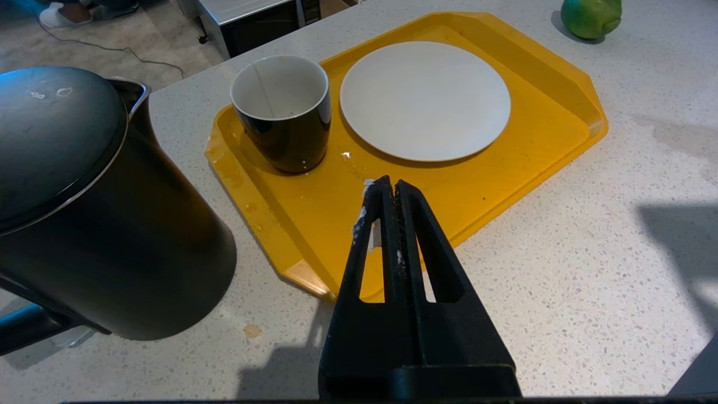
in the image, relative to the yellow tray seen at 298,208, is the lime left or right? right
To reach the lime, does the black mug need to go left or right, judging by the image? right
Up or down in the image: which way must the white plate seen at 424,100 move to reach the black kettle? down
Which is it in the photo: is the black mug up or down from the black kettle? up
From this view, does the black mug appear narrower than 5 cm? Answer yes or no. No.
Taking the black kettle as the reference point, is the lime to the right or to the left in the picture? right
